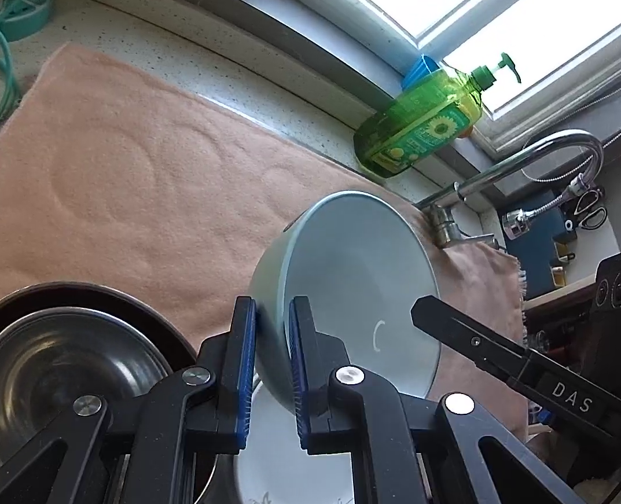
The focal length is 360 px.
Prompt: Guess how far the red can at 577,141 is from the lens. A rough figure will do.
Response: not in frame

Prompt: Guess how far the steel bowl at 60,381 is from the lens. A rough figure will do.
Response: approx. 14 centimetres

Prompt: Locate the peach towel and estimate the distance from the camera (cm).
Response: 141,201, 25 centimetres

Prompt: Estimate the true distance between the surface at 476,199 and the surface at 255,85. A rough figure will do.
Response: approx. 58 centimetres

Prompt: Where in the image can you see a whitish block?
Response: whitish block not found

